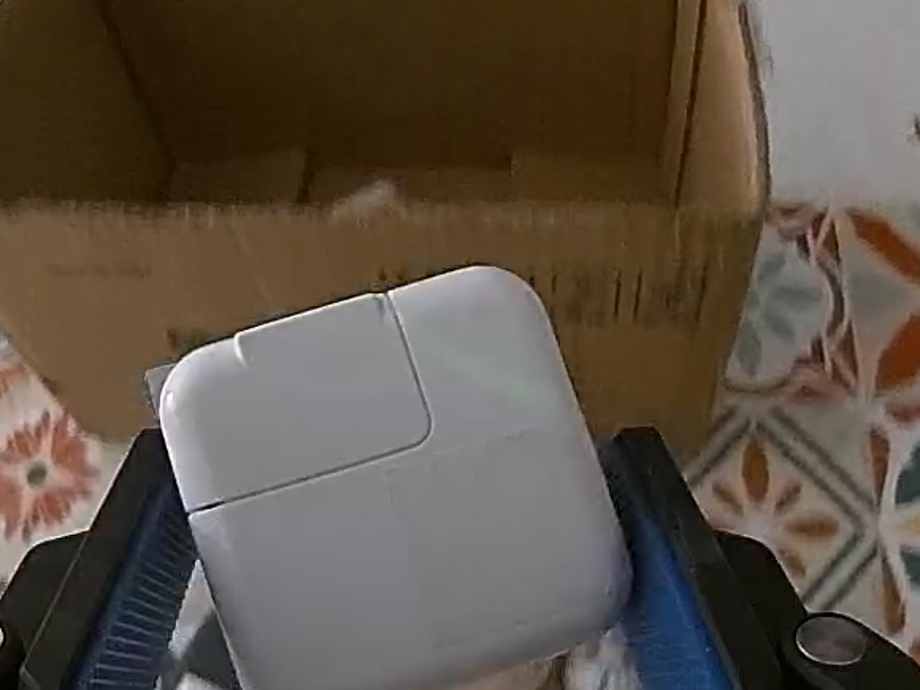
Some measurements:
For the cardboard box located at x=219, y=111 to get to the white power adapter, it must be dragged across the image to the right.
The vertical direction in the picture that takes the cardboard box located at x=219, y=111 to the white power adapter is down.
the depth move for the cardboard box located at x=219, y=111 to reach the white power adapter, relative to the camera, is closer
